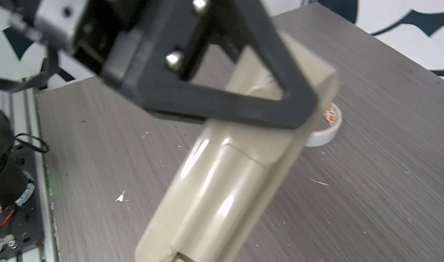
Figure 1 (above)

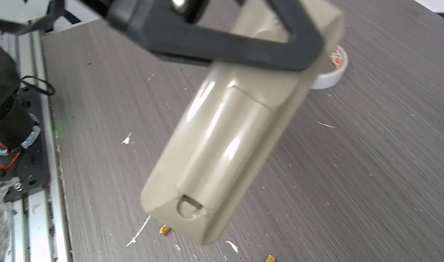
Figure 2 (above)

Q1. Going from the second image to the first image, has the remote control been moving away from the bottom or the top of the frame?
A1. the top

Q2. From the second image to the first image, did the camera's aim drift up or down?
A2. up

